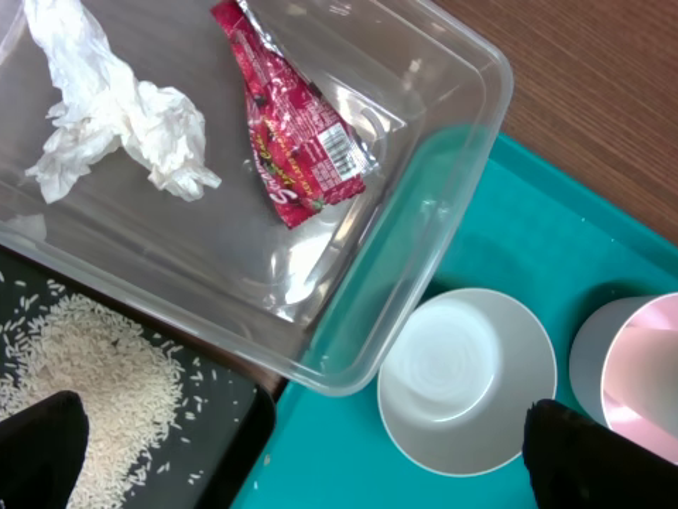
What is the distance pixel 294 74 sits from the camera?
273 millimetres

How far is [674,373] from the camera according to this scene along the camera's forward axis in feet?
0.962

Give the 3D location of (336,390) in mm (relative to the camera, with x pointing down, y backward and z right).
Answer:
(63, -213, -1)

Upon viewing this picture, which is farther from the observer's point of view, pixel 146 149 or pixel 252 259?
pixel 252 259

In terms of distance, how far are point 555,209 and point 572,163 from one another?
0.128ft

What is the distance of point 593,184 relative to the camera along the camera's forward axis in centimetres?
36.2

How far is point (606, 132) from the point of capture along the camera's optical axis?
1.189 feet

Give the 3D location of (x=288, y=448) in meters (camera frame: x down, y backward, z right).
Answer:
(0.135, -0.317, -0.035)

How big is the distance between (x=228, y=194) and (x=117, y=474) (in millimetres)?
199

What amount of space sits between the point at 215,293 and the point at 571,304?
26.5cm

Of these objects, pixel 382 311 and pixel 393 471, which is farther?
pixel 393 471

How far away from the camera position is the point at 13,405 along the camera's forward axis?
0.275 metres

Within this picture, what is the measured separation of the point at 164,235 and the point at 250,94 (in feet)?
0.346

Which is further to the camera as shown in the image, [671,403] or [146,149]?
[671,403]

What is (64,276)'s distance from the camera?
28.0 centimetres

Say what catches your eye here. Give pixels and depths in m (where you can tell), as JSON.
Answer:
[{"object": "crumpled white tissue", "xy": [116, 120], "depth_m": 0.234}, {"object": "red snack wrapper", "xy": [288, 135], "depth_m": 0.279}, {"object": "clear tub", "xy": [448, 142]}]

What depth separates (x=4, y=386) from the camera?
274 mm

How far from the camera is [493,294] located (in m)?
0.299
